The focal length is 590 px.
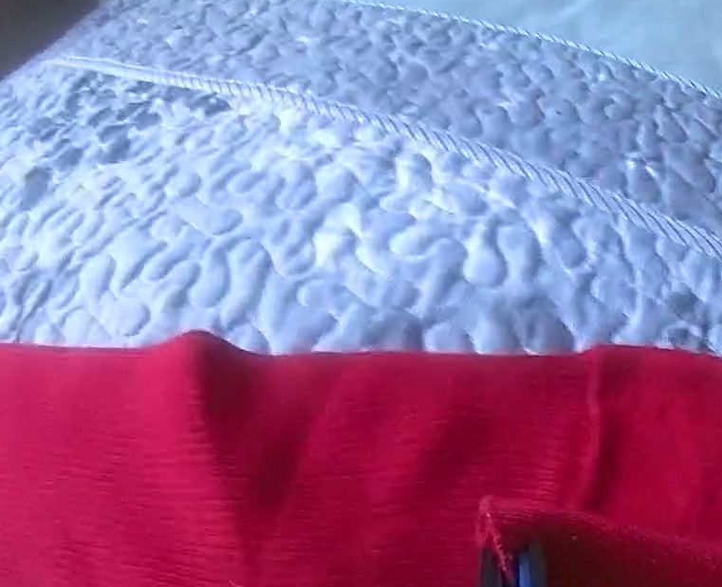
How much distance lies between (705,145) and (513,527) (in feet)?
0.951

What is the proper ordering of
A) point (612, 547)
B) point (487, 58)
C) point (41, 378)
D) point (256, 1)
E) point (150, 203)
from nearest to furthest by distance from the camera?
point (612, 547)
point (41, 378)
point (150, 203)
point (487, 58)
point (256, 1)

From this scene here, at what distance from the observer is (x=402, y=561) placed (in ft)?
0.543

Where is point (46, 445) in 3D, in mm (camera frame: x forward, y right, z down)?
(210, -132, 53)

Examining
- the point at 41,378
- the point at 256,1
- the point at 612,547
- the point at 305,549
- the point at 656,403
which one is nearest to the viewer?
the point at 612,547

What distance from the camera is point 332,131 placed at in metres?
0.328

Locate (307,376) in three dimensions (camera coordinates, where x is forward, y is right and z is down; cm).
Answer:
(21.6, -2.0, 3.0)

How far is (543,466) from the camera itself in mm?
183

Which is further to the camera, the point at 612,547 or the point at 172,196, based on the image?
the point at 172,196

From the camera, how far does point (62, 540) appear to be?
0.596ft

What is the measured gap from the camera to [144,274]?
270 mm

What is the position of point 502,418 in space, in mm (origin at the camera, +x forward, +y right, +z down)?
(197, 49, 44)

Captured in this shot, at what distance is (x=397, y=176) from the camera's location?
11.62 inches

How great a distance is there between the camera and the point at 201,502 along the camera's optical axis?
0.181 metres

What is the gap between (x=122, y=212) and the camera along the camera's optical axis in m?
0.305

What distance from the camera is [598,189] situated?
0.279 metres

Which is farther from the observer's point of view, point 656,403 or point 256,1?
point 256,1

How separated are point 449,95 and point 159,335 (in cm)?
21.9

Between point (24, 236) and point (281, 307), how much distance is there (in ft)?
0.630

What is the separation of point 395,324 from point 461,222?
0.066 m

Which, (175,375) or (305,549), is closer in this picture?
(305,549)

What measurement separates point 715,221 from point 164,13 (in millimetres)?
523

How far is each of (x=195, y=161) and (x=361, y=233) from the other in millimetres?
124
